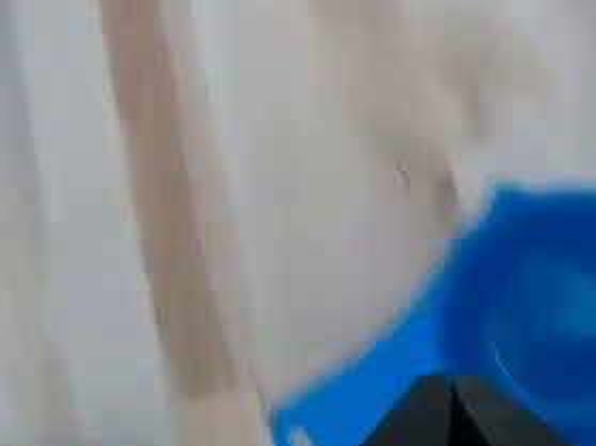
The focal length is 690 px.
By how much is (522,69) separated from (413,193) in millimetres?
63

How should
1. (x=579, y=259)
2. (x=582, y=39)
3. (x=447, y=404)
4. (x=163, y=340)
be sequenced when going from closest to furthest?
(x=447, y=404), (x=579, y=259), (x=582, y=39), (x=163, y=340)

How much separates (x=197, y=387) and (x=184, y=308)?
0.03m

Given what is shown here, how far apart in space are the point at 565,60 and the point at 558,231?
8.8cm

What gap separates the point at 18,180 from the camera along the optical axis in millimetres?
343

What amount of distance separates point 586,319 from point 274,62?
170 mm

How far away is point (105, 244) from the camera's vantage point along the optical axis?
12.43 inches

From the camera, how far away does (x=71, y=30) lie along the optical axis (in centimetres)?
35.3

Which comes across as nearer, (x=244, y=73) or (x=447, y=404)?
(x=447, y=404)

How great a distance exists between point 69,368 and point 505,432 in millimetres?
262

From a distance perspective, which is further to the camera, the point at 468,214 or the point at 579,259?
the point at 468,214

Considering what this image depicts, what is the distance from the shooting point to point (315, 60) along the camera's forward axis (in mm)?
298

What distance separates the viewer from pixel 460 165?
26.2cm

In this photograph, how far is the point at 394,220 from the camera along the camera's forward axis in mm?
266

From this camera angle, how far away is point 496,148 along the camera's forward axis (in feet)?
0.85

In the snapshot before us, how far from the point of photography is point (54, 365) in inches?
12.21

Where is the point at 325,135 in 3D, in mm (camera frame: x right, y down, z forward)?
(12, -35, 287)

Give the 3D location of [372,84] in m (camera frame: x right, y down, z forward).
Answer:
(0.031, -0.056, 0.285)

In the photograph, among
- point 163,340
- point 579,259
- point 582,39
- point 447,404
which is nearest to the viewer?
point 447,404

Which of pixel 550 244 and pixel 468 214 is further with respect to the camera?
pixel 468 214

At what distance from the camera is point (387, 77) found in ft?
0.93

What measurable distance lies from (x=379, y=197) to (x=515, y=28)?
84 mm

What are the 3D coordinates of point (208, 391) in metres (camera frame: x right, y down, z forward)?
(-0.035, 0.068, 0.279)
